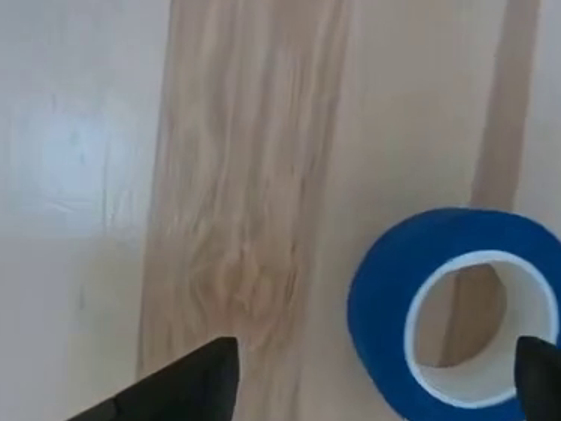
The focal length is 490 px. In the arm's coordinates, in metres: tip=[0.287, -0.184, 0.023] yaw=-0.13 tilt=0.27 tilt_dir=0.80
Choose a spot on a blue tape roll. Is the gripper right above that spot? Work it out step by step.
Blue tape roll: at (381, 340)
Spot straight below the gripper: (361, 333)
Error right in the picture ≈ 0.004 m
Error up in the picture ≈ -0.001 m
Picture right, in the arm's axes = (cos(yaw), sin(yaw)) = (cos(-0.13), sin(-0.13)) = (0.992, -0.130)
Picture up, in the arm's axes = (-sin(yaw), cos(yaw)) = (0.130, 0.992)
Move = error right * picture right + error up * picture up = 0.004 * (0.992, -0.130) + (-0.001) * (0.130, 0.992) = (0.004, -0.002) m
Target = tip + move = (0.287, -0.184) + (0.004, -0.002) = (0.291, -0.186) m
Length of the move = sqrt(0.004^2 + (-0.002)^2) = 0.004 m
Lined up (within 0.02 m)? 0.004 < 0.02, so yes
